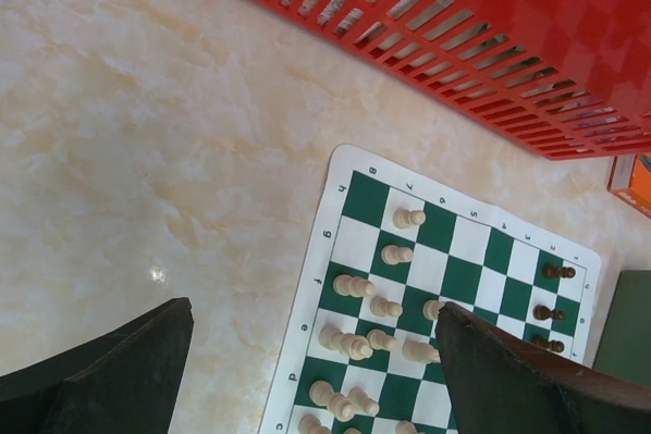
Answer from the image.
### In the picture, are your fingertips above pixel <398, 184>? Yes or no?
No.

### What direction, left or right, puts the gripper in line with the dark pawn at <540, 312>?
Right, I think.

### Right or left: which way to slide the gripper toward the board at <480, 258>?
Right, as far as I can tell.

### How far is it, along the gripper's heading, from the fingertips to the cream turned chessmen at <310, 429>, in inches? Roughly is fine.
Estimated 1 inch.

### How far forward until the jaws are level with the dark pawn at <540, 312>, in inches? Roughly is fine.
I'd say 6 inches.

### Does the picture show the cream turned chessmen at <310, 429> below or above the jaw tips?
The cream turned chessmen at <310, 429> appears below the jaw tips in the picture.

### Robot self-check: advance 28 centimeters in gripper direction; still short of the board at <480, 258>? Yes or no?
no

